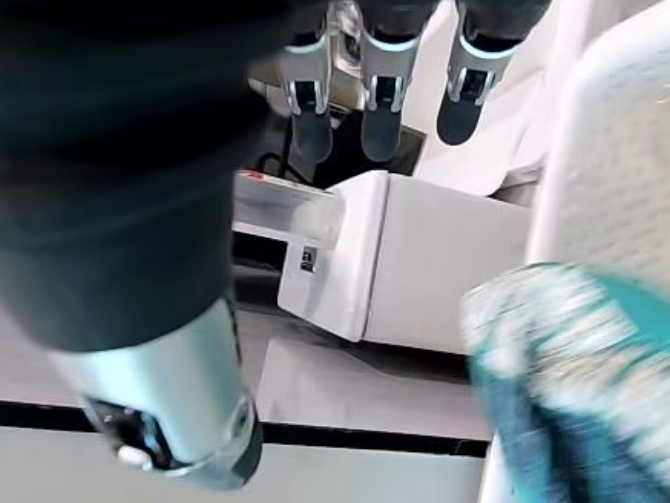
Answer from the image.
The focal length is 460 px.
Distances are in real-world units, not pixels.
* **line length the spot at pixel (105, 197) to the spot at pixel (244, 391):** 6.0 cm.
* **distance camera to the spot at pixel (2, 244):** 5.8 cm.
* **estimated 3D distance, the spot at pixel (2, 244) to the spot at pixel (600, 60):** 26.0 cm.
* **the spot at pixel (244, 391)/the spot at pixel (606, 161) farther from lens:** The spot at pixel (606, 161).
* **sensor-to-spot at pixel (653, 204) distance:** 25.9 cm.
